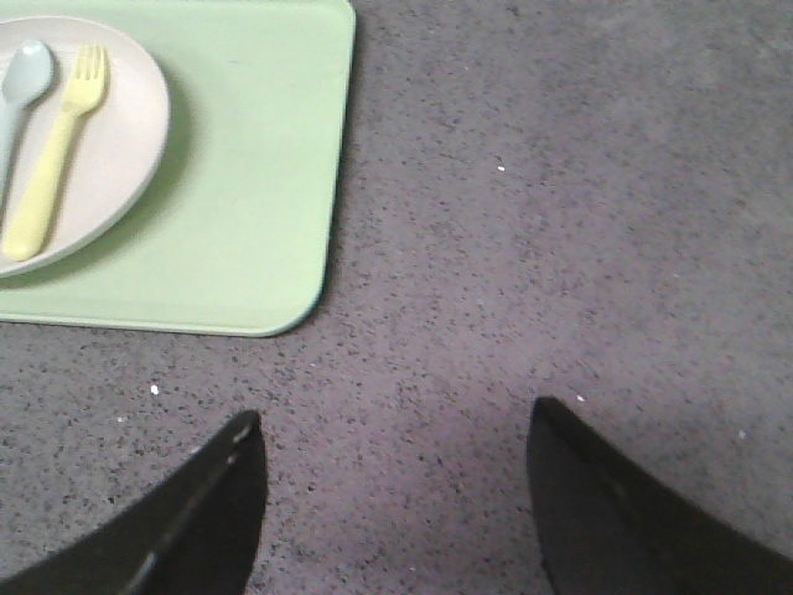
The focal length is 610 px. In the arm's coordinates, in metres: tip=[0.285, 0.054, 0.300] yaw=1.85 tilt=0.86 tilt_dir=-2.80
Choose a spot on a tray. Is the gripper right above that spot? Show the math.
Tray: at (218, 253)
Where the gripper would land: (443, 547)
Gap right in the picture ~ -0.119 m
Gap up in the picture ~ 0.157 m
Picture right, in the arm's axes = (cos(yaw), sin(yaw)) = (cos(1.85), sin(1.85)) = (-0.276, 0.961)
Picture up, in the arm's axes = (-sin(yaw), cos(yaw)) = (-0.961, -0.276)
Move = gap right * picture right + gap up * picture up = -0.119 * (-0.276, 0.961) + 0.157 * (-0.961, -0.276) = (-0.118, -0.158) m
Target = tip + move = (0.285, 0.054) + (-0.118, -0.158) = (0.167, -0.104) m
Distance to move = sqrt((-0.118)**2 + (-0.158)**2) = 0.197 m
Lined up (within 0.02 m)? 0.197 >= 0.02, so no
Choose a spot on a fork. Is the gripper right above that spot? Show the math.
Fork: at (87, 83)
Where the gripper would land: (443, 547)
Gap right in the picture ~ -0.216 m
Gap up in the picture ~ 0.283 m
Picture right, in the arm's axes = (cos(yaw), sin(yaw)) = (cos(1.85), sin(1.85)) = (-0.276, 0.961)
Picture up, in the arm's axes = (-sin(yaw), cos(yaw)) = (-0.961, -0.276)
Move = gap right * picture right + gap up * picture up = -0.216 * (-0.276, 0.961) + 0.283 * (-0.961, -0.276) = (-0.212, -0.286) m
Target = tip + move = (0.285, 0.054) + (-0.212, -0.286) = (0.073, -0.232) m
Distance to move = sqrt((-0.212)**2 + (-0.286)**2) = 0.356 m
Lined up (within 0.02 m)? 0.356 >= 0.02, so no
